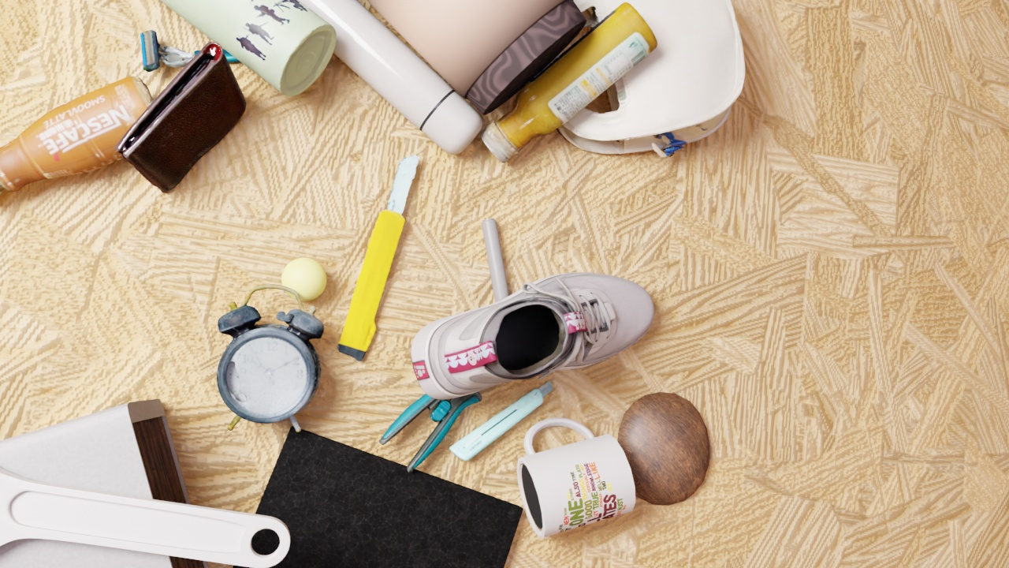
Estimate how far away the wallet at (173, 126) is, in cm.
62.8
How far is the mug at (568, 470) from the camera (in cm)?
68.8
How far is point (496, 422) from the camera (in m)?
0.70
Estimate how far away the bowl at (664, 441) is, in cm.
73.1
